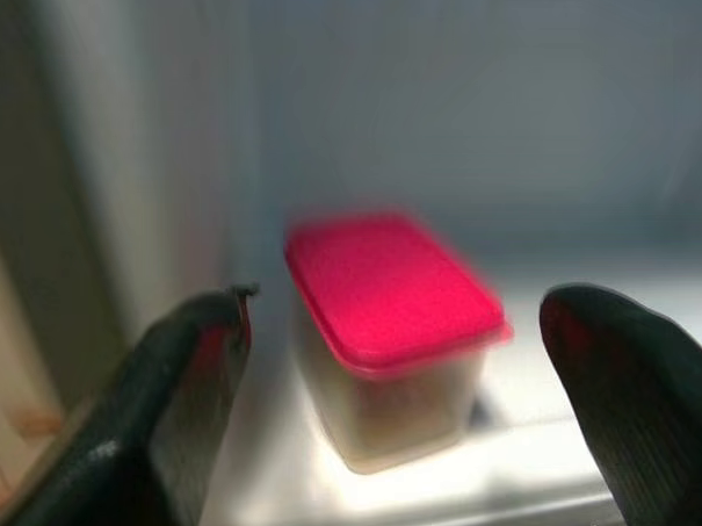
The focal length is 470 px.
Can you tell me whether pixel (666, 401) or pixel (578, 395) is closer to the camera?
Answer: Pixel (666, 401)
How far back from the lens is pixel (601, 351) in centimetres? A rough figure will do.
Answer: 8 cm
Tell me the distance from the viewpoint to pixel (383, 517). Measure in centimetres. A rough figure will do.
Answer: 15 cm
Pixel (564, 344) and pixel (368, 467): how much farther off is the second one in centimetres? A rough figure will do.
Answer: 7 cm
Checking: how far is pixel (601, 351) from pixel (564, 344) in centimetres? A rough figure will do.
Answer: 1 cm
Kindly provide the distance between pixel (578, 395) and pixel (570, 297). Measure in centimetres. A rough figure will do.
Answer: 2 cm
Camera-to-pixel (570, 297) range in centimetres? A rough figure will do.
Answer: 9 cm
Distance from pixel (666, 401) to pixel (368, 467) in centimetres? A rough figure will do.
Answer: 11 cm
